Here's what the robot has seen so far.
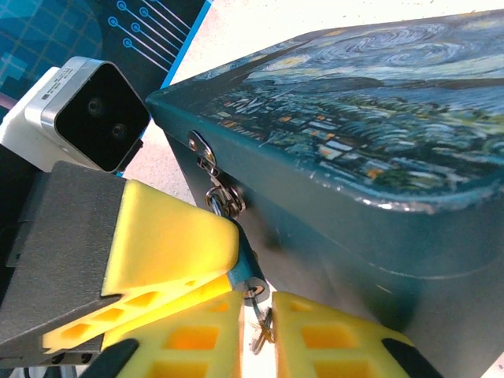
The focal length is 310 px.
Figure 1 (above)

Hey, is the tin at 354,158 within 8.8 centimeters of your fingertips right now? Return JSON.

{"result": true}

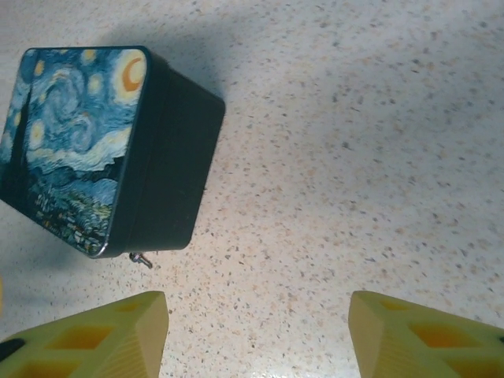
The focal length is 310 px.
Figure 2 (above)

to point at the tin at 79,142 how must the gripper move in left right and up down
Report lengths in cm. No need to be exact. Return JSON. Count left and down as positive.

{"left_cm": 12, "down_cm": -1}

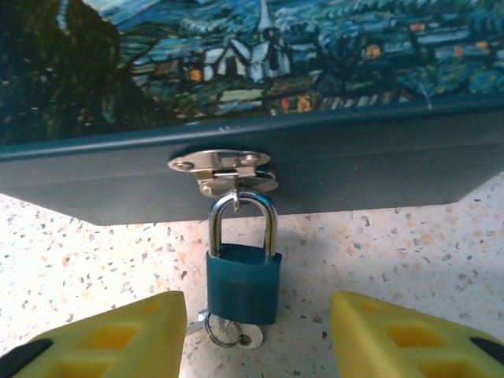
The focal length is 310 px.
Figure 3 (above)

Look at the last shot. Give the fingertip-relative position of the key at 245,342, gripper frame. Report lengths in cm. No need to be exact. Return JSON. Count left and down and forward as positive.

{"left_cm": 0, "down_cm": 3, "forward_cm": 1}

